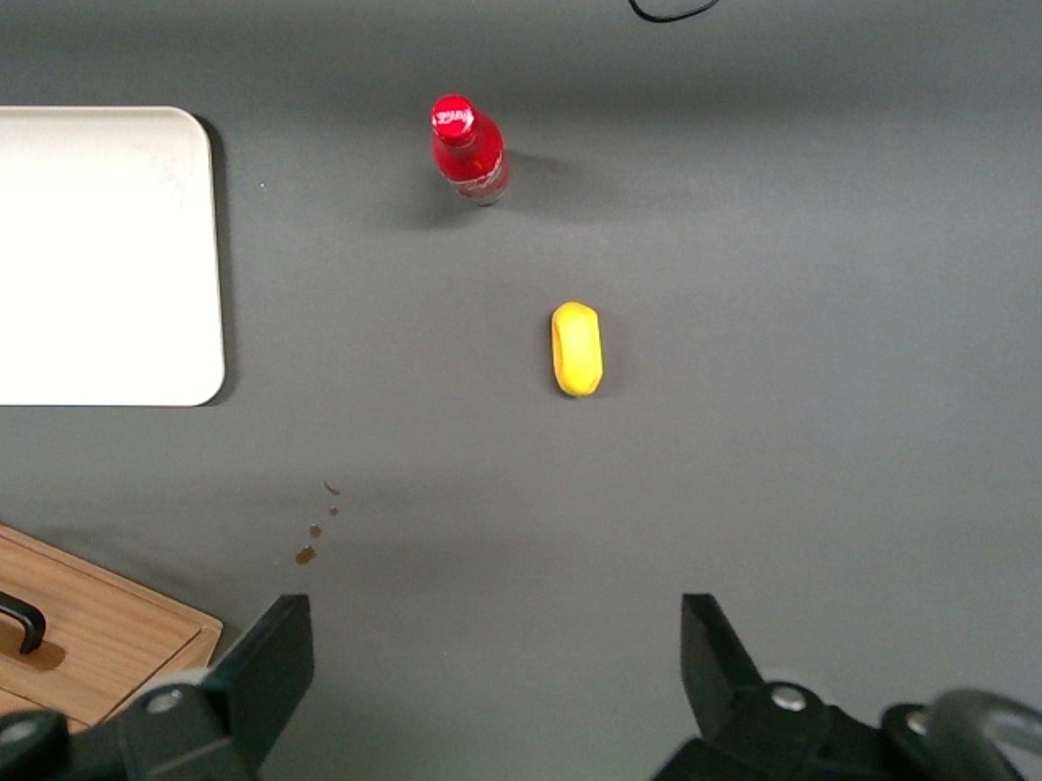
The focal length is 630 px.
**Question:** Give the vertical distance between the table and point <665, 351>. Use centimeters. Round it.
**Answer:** 0cm.

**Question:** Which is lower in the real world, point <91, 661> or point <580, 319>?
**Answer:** Point <580, 319>.

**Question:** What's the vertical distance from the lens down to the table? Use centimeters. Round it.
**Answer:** 58cm.

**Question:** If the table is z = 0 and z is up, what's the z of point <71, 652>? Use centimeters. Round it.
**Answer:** 11cm.

